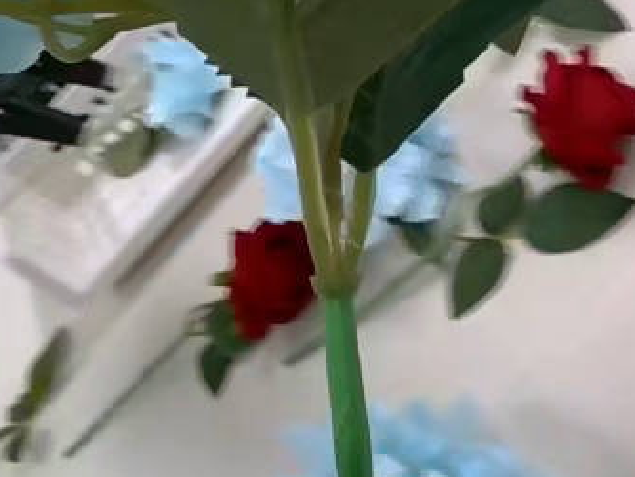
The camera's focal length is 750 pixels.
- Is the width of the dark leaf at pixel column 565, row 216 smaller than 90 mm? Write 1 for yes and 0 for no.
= 1
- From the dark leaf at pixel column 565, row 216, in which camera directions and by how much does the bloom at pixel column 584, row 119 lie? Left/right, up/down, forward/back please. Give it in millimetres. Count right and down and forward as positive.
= (3, -61, -28)
